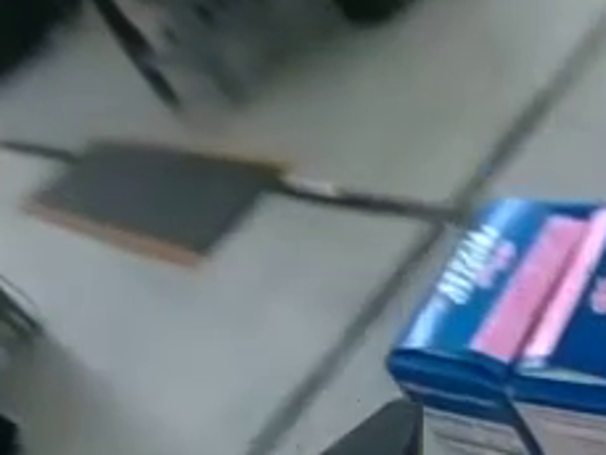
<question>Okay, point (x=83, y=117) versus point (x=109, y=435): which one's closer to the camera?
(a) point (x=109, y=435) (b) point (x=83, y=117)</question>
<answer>a</answer>
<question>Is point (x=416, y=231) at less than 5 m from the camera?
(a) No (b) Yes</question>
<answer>b</answer>
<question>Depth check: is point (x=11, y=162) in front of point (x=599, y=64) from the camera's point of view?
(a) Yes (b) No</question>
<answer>b</answer>
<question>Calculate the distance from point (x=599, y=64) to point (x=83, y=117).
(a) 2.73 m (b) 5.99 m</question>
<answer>a</answer>
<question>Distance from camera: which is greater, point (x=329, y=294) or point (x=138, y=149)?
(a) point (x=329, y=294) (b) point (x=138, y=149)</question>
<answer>b</answer>
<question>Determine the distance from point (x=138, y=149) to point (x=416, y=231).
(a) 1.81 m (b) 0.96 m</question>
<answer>a</answer>
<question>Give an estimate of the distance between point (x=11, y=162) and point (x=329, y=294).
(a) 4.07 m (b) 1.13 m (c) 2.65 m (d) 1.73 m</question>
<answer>c</answer>
